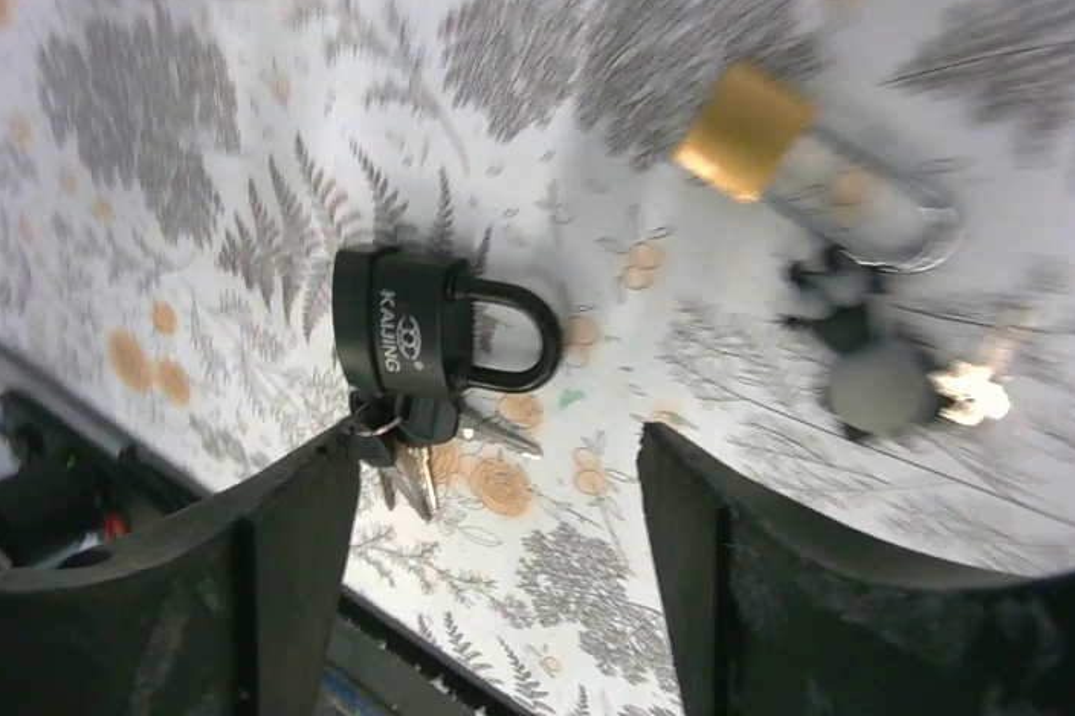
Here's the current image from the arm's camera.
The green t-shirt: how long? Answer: I don't see a green t-shirt.
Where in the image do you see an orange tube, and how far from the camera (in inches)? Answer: I can't tell, because I don't see any orange tube.
